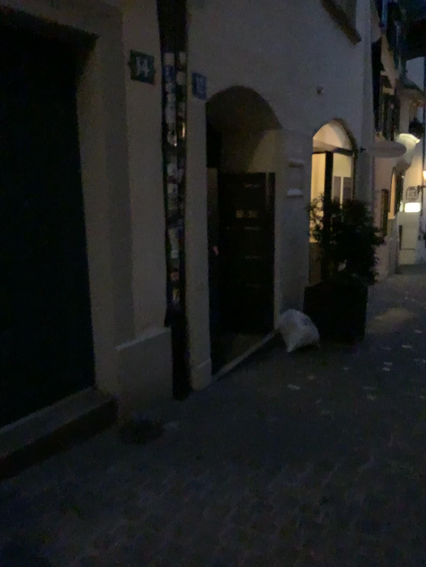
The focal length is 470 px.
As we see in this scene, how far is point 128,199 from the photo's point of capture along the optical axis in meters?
2.80

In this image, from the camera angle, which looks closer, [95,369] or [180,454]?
[180,454]

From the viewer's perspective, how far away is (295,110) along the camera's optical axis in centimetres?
491

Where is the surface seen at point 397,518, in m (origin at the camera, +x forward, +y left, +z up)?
(2.11, -0.82, -1.07)

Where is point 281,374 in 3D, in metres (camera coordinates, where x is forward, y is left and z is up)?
(4.11, -0.60, -0.84)

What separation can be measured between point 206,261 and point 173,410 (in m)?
1.11

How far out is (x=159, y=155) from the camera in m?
3.00

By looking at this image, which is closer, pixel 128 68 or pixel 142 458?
pixel 142 458

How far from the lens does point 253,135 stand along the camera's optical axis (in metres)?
4.88

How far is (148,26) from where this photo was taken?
9.16 ft

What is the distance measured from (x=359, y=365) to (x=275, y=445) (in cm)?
203

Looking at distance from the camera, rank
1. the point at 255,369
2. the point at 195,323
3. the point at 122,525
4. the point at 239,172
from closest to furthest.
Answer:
the point at 122,525
the point at 195,323
the point at 255,369
the point at 239,172

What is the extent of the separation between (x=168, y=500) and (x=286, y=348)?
2.95 metres

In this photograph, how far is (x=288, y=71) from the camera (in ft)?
15.3

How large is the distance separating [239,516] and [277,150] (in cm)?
367

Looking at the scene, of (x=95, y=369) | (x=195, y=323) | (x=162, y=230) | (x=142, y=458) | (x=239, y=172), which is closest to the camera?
(x=142, y=458)

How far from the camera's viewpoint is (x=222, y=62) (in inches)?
140

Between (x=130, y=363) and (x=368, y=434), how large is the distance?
155 centimetres

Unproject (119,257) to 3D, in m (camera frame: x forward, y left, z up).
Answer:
(2.79, 0.54, 0.12)

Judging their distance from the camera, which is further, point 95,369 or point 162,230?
point 162,230

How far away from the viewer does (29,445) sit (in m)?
2.41

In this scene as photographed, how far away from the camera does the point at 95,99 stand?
8.55ft

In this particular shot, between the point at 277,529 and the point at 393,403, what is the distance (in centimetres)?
187
